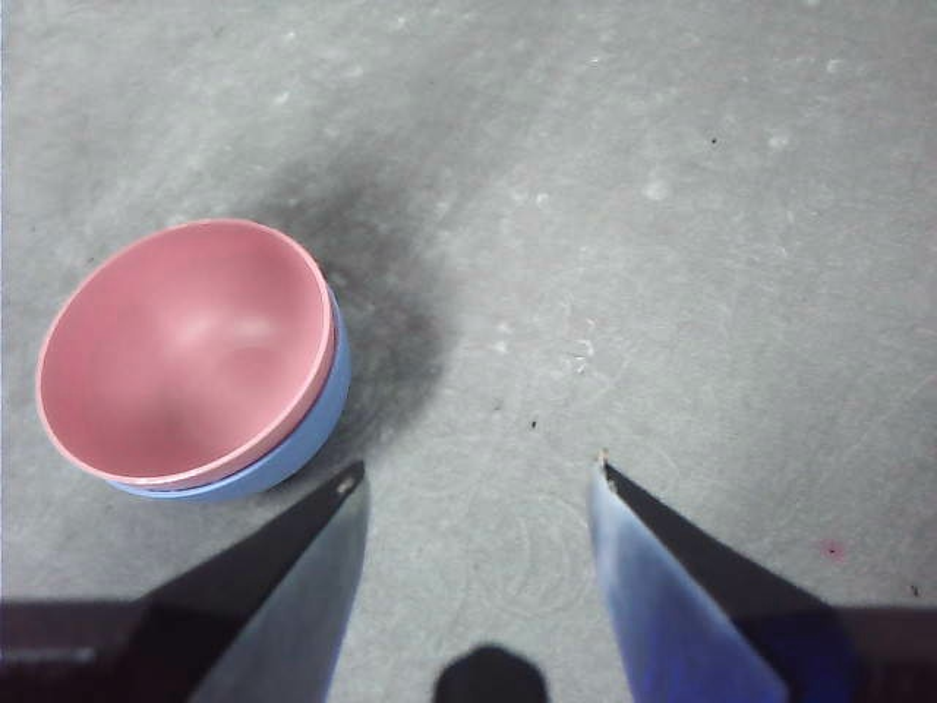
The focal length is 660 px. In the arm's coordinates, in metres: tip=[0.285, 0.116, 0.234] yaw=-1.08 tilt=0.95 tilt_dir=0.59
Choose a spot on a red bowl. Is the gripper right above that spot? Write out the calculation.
Red bowl: at (186, 355)
Where the gripper would land: (532, 653)
Error right in the image ≈ -0.204 m
Error up in the image ≈ 0.163 m
Image right, in the arm's axes = (cos(yaw), sin(yaw)) = (cos(-1.08), sin(-1.08)) = (0.471, -0.882)
Image up, in the arm's axes = (-sin(yaw), cos(yaw)) = (0.882, 0.471)
Move = error right * image right + error up * image up = -0.204 * (0.471, -0.882) + 0.163 * (0.882, 0.471) = (0.048, 0.257) m
Goal = tip + move = (0.285, 0.116) + (0.048, 0.257) = (0.333, 0.373) m
Length of the move = sqrt(0.048^2 + 0.257^2) = 0.261 m
Lined up (within 0.02 m)? 0.261 >= 0.02, so no
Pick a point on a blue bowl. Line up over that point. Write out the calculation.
Blue bowl: at (287, 457)
Where the gripper would land: (532, 653)
Error right in the image ≈ -0.111 m
Error up in the image ≈ 0.076 m
Image right, in the arm's axes = (cos(yaw), sin(yaw)) = (cos(-1.08), sin(-1.08)) = (0.471, -0.882)
Image up, in the arm's axes = (-sin(yaw), cos(yaw)) = (0.882, 0.471)
Move = error right * image right + error up * image up = -0.111 * (0.471, -0.882) + 0.076 * (0.882, 0.471) = (0.015, 0.134) m
Goal = tip + move = (0.285, 0.116) + (0.015, 0.134) = (0.300, 0.250) m
Length of the move = sqrt(0.015^2 + 0.134^2) = 0.135 m
Already lined up (within 0.02 m)? 0.135 >= 0.02, so no
